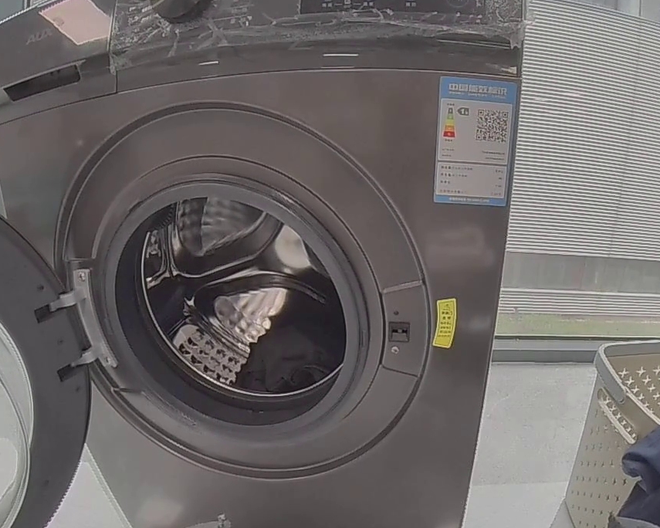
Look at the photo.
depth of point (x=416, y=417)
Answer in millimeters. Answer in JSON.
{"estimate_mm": 430}
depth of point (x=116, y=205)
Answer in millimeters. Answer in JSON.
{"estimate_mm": 427}
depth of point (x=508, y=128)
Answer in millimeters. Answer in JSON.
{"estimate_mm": 323}
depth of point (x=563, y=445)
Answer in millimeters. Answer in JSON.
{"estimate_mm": 777}
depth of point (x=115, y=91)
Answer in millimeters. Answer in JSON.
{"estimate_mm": 377}
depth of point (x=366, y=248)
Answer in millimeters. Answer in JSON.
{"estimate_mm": 389}
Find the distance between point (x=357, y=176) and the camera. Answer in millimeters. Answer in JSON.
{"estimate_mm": 365}
